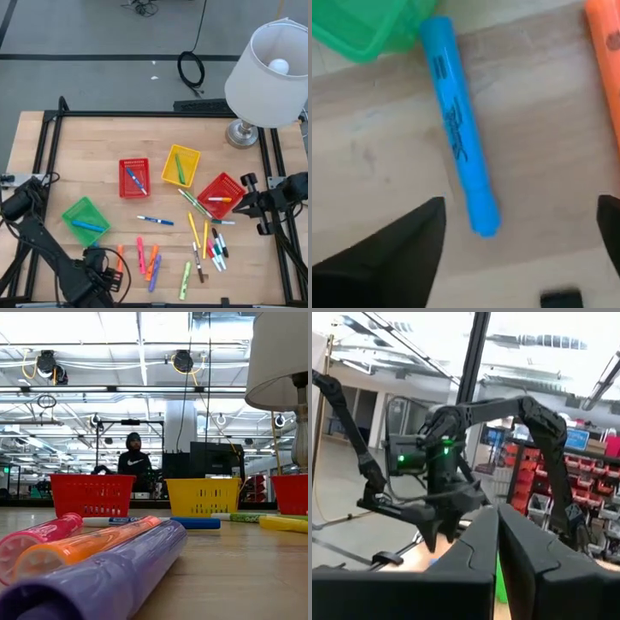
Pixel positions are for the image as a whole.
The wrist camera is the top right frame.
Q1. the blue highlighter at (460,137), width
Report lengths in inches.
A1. 0.7 in

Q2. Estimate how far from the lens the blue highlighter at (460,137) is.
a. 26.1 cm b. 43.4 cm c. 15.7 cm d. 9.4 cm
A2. c. 15.7 cm

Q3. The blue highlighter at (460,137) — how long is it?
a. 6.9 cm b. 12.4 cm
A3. b. 12.4 cm

